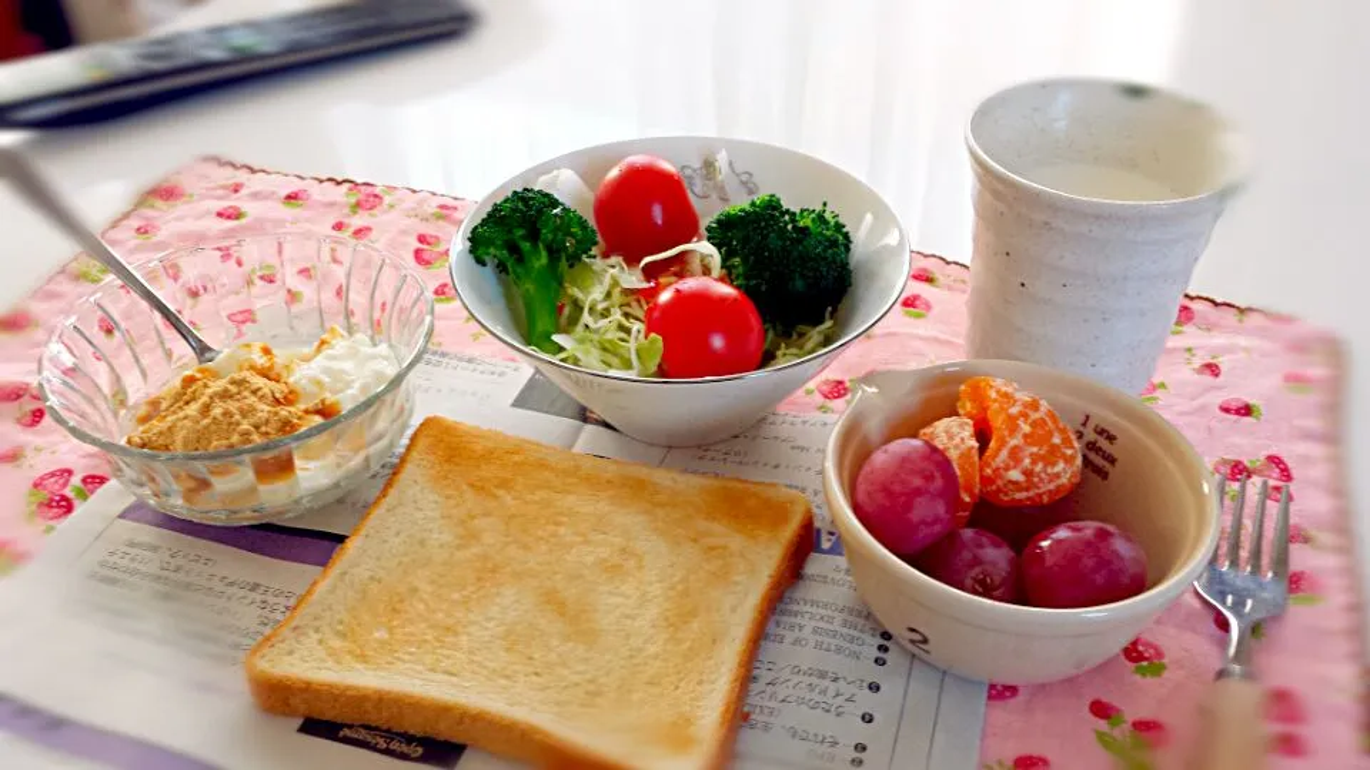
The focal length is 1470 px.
Q1. quick q: the red grape at pixel x=1082, y=566 farther from cam than the broccoli floret at pixel x=534, y=254?
A1. No

Q2. Estimate the true distance between the broccoli floret at pixel x=534, y=254 and the small fruit bowl at pixel x=1106, y=492.
A2. 19.1 cm

Q3. If I'm looking through this camera, how far away is the small fruit bowl at pixel x=1106, y=492?
A3. 41.5 cm

